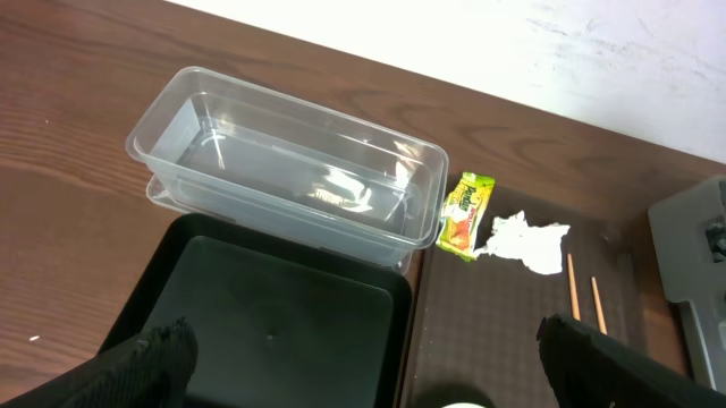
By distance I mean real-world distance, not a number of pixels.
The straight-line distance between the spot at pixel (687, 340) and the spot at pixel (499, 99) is 43.8 cm.
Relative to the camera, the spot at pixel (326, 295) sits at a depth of 42.0 cm.
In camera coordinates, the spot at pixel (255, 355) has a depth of 37.5 cm.
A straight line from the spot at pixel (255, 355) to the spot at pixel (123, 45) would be 48.8 cm long.
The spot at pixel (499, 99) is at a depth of 64.2 cm.
